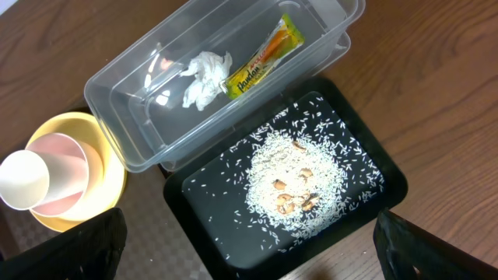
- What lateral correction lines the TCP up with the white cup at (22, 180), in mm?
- 304 mm left
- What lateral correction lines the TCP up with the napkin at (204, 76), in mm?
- 60 mm left
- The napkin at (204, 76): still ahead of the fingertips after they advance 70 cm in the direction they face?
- no
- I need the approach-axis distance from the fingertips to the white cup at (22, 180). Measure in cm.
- around 20.9 cm
